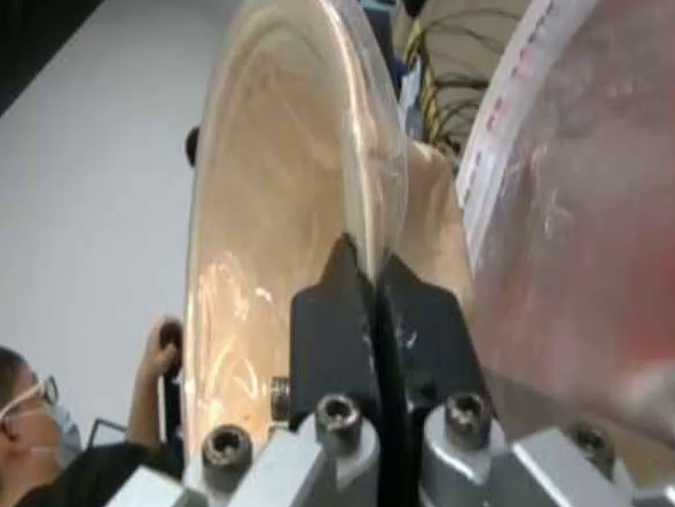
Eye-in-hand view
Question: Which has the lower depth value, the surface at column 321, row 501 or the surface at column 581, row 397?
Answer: The surface at column 321, row 501, it seems.

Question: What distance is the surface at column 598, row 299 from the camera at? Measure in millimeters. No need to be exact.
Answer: It's about 472 millimeters away.

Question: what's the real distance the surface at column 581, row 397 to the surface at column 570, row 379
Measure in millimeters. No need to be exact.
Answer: About 18 millimeters apart.

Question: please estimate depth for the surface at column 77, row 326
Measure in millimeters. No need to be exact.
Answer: 3517 millimeters.

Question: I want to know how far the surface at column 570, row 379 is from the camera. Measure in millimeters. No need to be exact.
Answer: About 478 millimeters.

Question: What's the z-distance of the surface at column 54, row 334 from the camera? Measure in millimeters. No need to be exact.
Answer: Estimated at 3424 millimeters.

